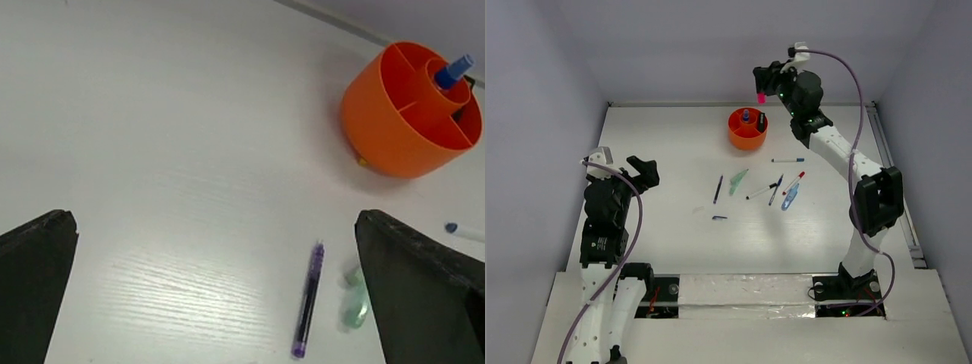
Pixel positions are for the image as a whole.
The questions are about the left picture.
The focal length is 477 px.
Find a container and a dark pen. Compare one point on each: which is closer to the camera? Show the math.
Container: at (409, 111), depth: about 52.1 cm
Dark pen: at (307, 297), depth: about 44.9 cm
Compare the depths: 44.9 < 52.1
Closer to the camera: dark pen
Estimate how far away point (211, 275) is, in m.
0.422
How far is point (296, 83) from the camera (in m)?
0.585
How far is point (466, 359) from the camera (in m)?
0.082
